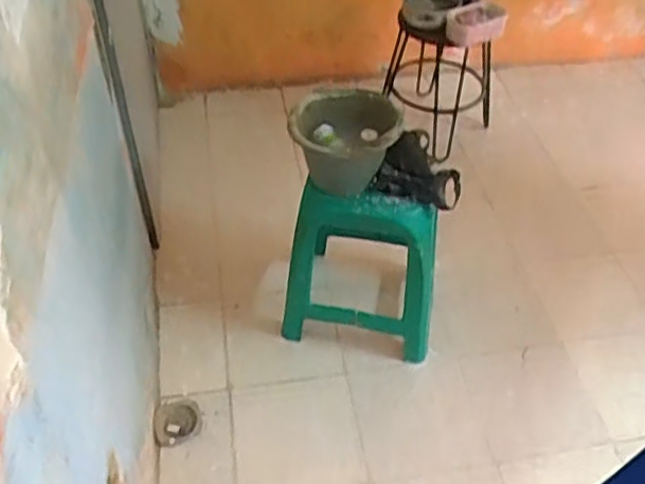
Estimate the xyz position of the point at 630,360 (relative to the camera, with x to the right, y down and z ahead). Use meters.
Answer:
(0.818, 0.315, 1.778)

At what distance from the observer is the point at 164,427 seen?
1642mm

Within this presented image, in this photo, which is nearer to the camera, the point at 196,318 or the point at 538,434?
the point at 538,434

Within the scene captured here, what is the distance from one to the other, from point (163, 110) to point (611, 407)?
207.1cm

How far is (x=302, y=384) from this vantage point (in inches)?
68.59

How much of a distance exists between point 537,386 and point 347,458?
536 millimetres

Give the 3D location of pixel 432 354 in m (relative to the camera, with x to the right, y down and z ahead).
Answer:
(0.292, 0.297, 1.786)

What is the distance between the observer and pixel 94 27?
1487 mm

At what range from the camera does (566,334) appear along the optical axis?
72.14 inches

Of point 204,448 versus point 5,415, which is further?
point 204,448

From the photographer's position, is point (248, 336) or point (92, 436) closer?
point (92, 436)

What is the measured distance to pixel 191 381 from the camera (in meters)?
1.745

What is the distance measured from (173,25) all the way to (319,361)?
1.684 metres

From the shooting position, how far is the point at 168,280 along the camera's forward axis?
1.962m

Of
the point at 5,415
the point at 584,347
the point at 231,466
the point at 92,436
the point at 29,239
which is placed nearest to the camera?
the point at 5,415

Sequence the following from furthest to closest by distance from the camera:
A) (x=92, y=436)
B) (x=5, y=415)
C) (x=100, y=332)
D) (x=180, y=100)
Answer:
(x=180, y=100) → (x=100, y=332) → (x=92, y=436) → (x=5, y=415)

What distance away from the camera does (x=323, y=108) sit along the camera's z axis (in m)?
1.613

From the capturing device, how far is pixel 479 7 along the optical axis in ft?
7.486

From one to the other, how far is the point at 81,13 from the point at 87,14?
6.8cm

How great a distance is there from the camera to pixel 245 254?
6.528ft

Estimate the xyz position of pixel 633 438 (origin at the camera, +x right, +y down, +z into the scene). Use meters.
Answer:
(0.753, 0.476, 1.621)

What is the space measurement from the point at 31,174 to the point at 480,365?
1.259 m

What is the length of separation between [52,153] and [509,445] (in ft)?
3.967
